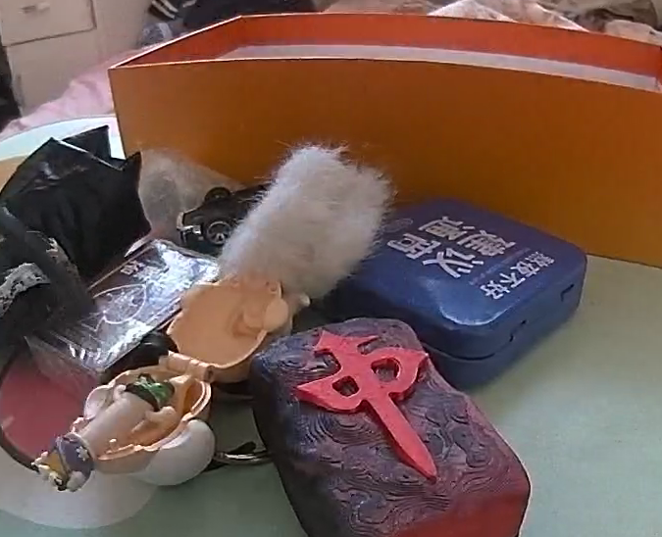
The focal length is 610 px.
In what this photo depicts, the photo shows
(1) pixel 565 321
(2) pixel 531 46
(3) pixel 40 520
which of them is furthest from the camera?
(2) pixel 531 46

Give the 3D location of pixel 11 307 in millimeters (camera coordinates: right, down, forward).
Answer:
(-96, 7, 164)

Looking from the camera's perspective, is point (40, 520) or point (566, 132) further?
point (566, 132)

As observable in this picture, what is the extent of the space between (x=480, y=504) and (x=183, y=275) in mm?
102

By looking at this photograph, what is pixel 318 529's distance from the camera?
11.0cm

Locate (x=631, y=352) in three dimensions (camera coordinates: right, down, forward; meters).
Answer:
(0.102, 0.026, 0.187)

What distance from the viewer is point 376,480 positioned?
0.104m

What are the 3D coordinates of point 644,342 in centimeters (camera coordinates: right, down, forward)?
(10.9, 2.3, 19.1)

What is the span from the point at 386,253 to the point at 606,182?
9.0cm

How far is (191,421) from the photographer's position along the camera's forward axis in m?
0.127

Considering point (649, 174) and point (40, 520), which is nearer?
point (40, 520)

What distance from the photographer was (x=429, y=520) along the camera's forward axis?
0.098 metres

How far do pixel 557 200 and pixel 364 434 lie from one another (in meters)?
0.141

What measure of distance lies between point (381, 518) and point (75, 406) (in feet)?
0.341

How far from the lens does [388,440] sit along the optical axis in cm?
11.2

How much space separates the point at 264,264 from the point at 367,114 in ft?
0.289

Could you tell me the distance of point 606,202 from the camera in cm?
21.1

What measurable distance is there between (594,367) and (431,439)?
94 mm

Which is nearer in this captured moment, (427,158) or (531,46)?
(427,158)

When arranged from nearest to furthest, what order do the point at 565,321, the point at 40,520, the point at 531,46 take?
the point at 40,520
the point at 565,321
the point at 531,46

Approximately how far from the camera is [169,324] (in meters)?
0.149

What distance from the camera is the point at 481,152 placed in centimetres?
21.5

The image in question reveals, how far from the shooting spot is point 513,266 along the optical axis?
0.584 feet
